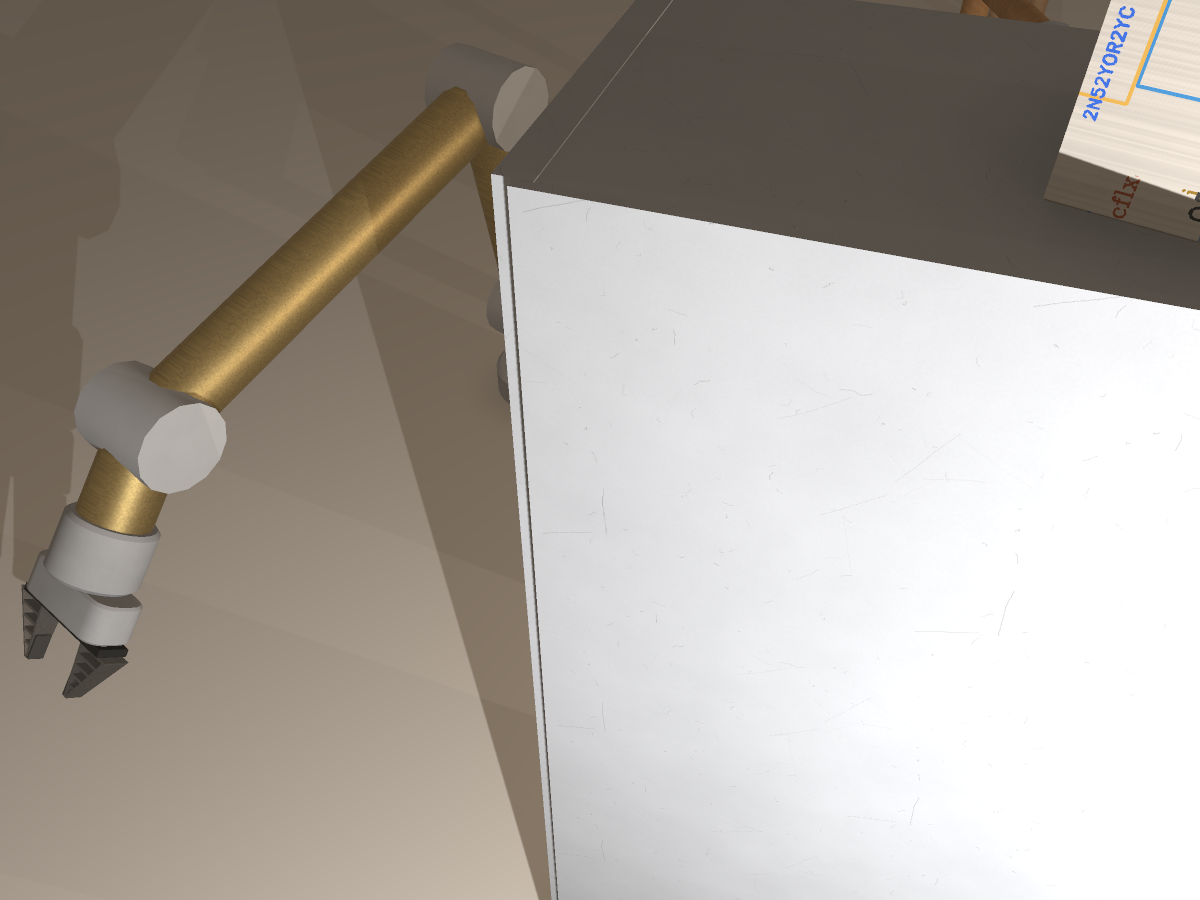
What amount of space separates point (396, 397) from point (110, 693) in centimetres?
39.8

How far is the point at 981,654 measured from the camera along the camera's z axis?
32.4cm

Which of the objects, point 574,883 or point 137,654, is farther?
point 137,654

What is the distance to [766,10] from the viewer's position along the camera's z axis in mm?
347

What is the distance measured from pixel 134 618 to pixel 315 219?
30.7cm

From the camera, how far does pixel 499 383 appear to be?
3.448 feet

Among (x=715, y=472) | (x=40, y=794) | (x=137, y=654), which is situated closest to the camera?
(x=715, y=472)

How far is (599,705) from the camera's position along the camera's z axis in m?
0.423

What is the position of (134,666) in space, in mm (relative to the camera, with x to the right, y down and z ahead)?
(-379, 176, 827)

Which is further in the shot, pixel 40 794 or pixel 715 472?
pixel 40 794

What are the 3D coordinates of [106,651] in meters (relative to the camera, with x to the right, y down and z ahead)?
(-0.331, 0.135, 0.680)

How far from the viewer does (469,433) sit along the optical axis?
1025 mm

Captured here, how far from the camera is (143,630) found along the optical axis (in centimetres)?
85.3

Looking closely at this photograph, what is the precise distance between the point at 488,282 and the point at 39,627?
64.6 cm

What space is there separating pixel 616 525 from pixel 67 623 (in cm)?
50.9

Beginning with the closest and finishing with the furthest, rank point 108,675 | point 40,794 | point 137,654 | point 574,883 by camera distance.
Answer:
point 574,883
point 108,675
point 40,794
point 137,654

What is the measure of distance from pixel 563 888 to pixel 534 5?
1.636 metres

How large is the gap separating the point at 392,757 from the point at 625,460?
533 mm

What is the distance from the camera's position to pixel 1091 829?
367 millimetres

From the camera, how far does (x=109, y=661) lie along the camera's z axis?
2.231 ft

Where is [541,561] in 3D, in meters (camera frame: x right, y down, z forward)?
(-0.021, 0.040, 0.368)

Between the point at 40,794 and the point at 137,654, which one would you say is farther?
the point at 137,654

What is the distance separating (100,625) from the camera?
2.216ft
